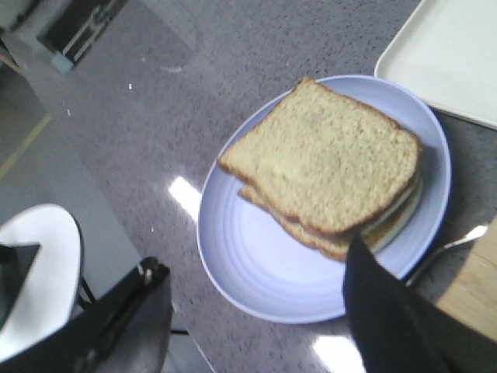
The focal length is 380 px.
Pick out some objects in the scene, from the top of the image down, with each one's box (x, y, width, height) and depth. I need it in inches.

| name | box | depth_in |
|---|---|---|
| white tray | [374, 0, 123, 129] | 12.4 |
| light blue plate | [197, 75, 254, 248] | 13.5 |
| bread sandwich | [217, 78, 205, 182] | 10.5 |
| wooden cutting board | [437, 218, 60, 123] | 8.6 |
| metal spoon | [405, 224, 83, 62] | 9.5 |

